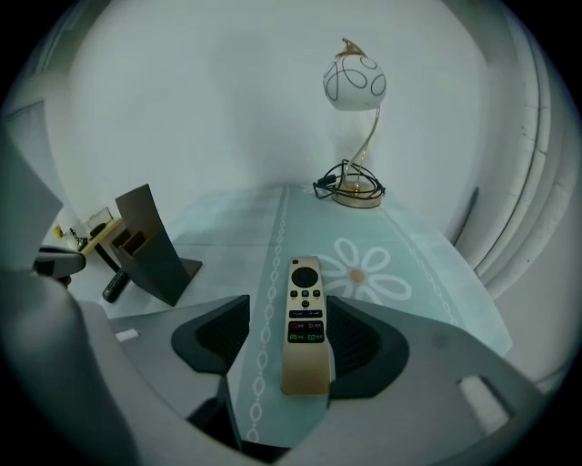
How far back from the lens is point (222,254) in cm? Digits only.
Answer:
24.7
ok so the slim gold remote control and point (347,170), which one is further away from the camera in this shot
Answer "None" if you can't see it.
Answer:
point (347,170)
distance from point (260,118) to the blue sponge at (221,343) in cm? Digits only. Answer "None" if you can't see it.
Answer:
None
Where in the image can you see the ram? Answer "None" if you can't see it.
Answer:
None
